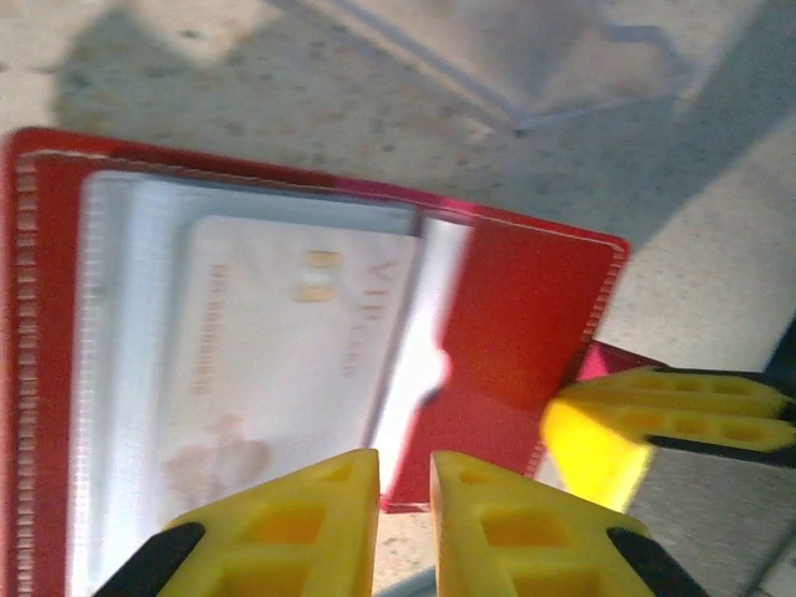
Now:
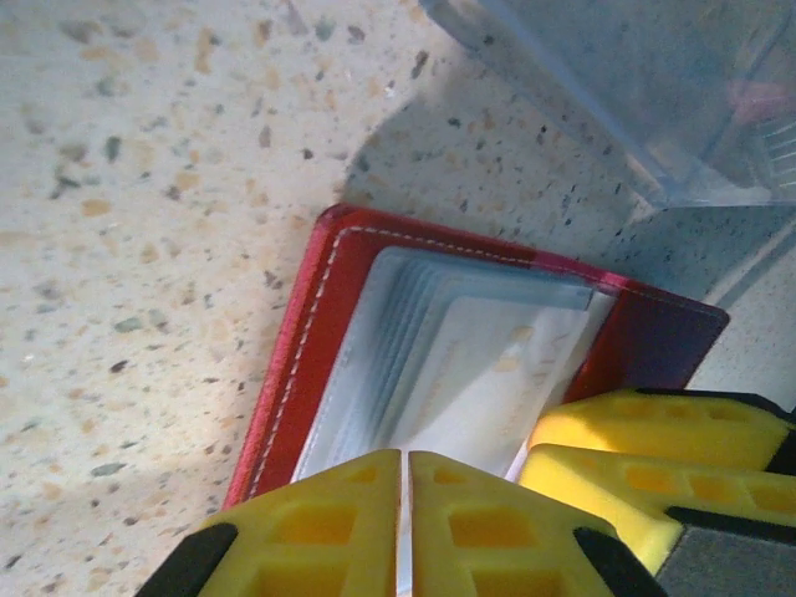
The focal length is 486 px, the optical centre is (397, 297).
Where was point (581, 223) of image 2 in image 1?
[407, 150]
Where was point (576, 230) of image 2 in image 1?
[403, 158]
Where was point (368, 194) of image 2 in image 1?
[101, 114]
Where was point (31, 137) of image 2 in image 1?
out of view
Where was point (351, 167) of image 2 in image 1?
[61, 82]
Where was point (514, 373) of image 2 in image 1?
[335, 306]
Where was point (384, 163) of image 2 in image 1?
[109, 79]
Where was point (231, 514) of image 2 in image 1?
on the gripper
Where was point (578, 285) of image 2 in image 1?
[394, 207]
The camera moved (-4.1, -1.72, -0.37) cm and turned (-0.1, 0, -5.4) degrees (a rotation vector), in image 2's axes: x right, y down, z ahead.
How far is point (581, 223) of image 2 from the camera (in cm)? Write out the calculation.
In image 1: (407, 150)
Lens distortion: small
With the camera's turn undone = (407, 150) rotated by (0.1, 0, 5.4) degrees = (421, 151)
Disparity in x = 421 - 581 = -160 px
Pixels from centre = 421 - 397 = 24 px
Depth = (focal length × move right - pixels from centre × move ahead) / disparity = (486 × (-4.1) - 24 × (-0.37)) / (-160) = (-1992.6 - (-8.88)) / (-160) = -1983.72 / (-160) = 12.4 cm
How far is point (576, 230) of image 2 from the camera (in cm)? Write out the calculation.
In image 1: (403, 158)
Lens distortion: small
With the camera's turn undone = (403, 158) rotated by (0.1, 0, 5.4) degrees = (416, 158)
Disparity in x = 416 - 576 = -160 px
Pixels from centre = 416 - 397 = 19 px
Depth = (focal length × move right - pixels from centre × move ahead) / disparity = (486 × (-4.1) - 19 × (-0.37)) / (-160) = (-1992.6 - (-7.03)) / (-160) = -1985.57 / (-160) = 12.4 cm
